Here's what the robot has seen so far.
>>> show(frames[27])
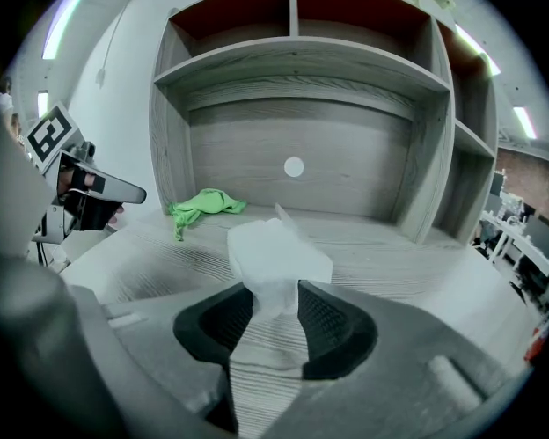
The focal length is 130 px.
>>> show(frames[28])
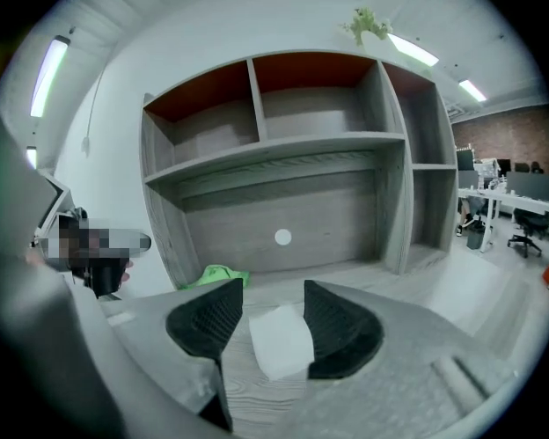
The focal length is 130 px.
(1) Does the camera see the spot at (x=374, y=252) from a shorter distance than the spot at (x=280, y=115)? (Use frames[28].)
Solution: no
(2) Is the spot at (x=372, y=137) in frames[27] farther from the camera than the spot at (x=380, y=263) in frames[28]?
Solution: no
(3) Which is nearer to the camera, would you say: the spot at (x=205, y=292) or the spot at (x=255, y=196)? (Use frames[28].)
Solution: the spot at (x=205, y=292)
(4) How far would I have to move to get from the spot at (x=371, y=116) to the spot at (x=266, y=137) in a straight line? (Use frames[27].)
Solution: about 26.0 cm
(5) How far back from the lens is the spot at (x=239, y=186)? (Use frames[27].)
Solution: about 36.5 cm
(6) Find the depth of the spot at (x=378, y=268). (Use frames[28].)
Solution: about 31.2 cm
